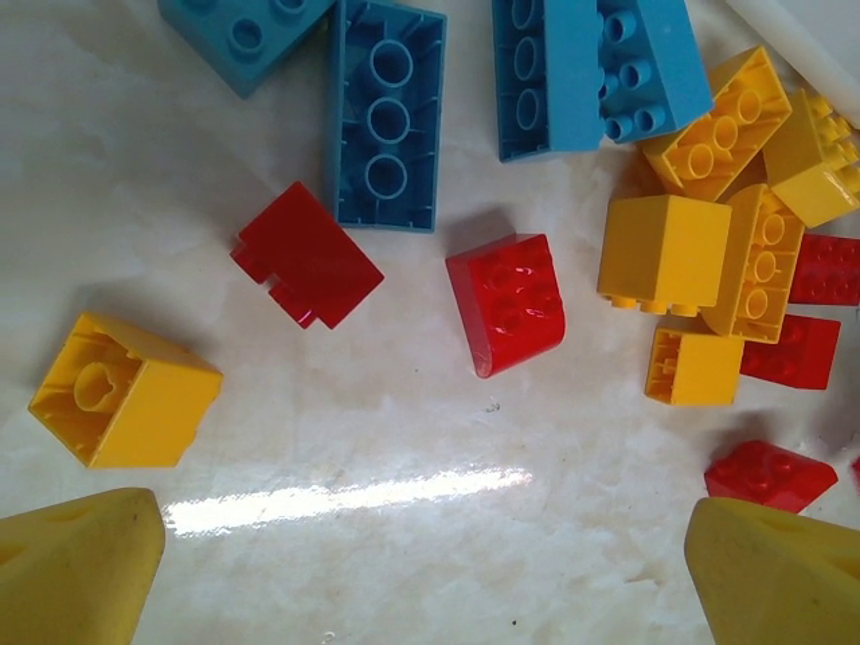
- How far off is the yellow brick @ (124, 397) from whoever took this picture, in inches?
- 5.2 in.
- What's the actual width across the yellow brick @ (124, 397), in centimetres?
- 4.2 cm.
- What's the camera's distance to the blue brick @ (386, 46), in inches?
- 6.0 in.
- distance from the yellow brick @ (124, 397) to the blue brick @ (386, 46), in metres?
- 0.119 m.
